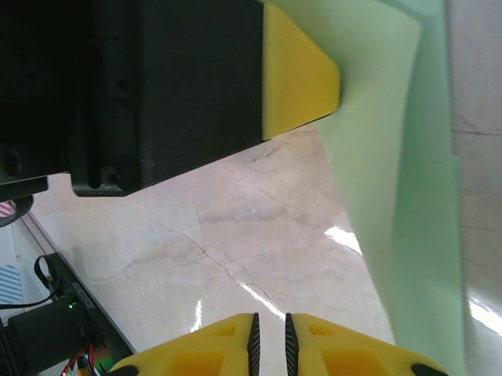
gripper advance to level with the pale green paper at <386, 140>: 42 millimeters.
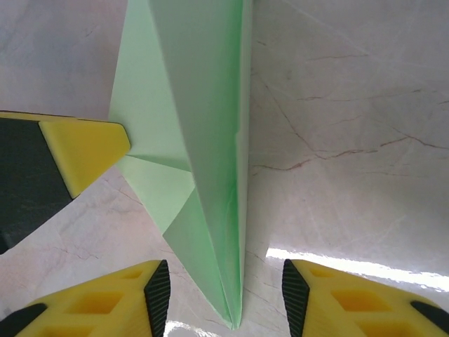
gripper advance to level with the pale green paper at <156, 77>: 75 millimeters.
